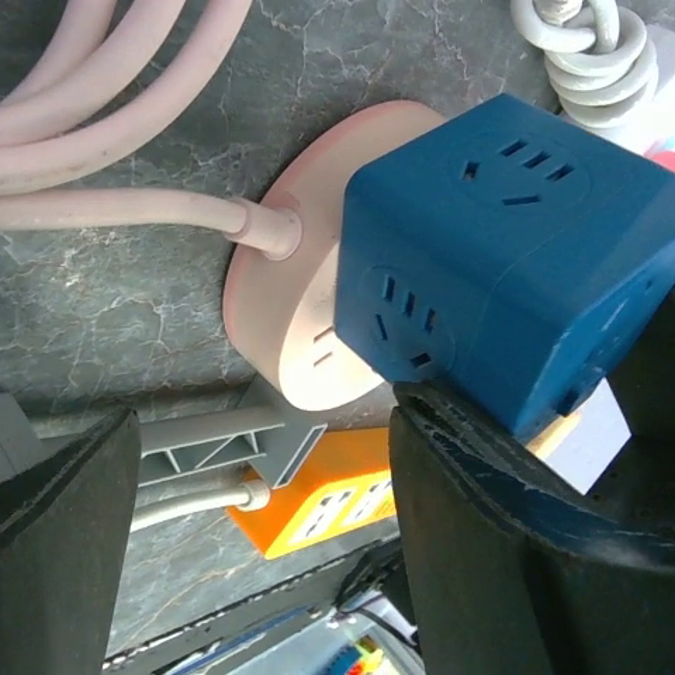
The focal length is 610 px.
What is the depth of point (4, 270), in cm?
13.1
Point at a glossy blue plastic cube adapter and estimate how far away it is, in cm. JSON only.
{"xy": [522, 231], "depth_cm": 12.3}
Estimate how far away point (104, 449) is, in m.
0.113
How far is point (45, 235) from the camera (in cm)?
13.2
